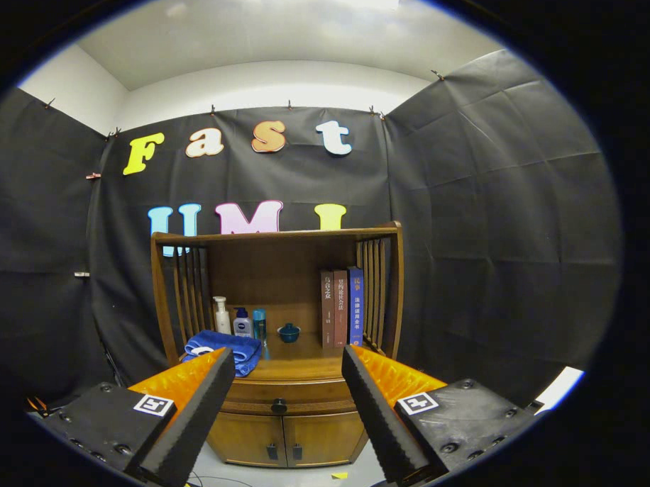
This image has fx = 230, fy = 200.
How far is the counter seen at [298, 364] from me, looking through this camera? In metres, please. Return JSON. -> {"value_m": 0.529}
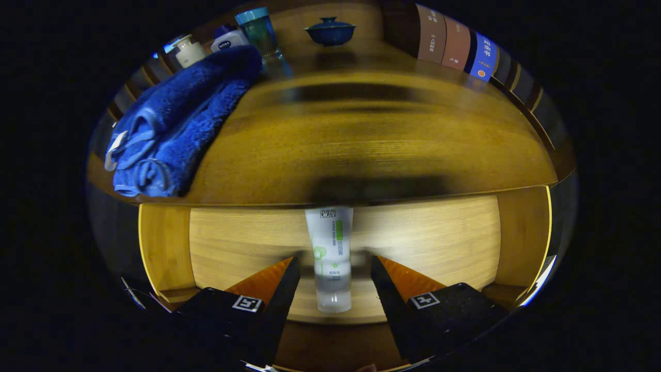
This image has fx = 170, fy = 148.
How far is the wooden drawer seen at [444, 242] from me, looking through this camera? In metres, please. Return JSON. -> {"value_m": 0.155}
